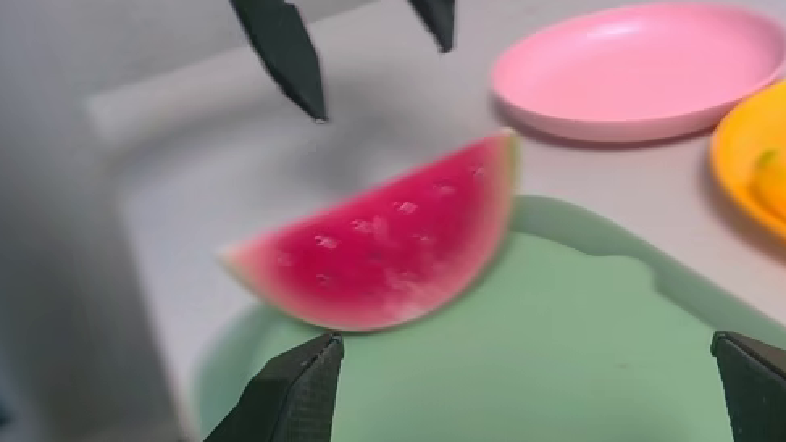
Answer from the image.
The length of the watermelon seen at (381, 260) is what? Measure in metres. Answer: 0.117 metres
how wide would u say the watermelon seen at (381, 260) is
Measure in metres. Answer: 0.061 metres
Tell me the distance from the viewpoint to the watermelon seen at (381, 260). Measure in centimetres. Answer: 28.6 centimetres
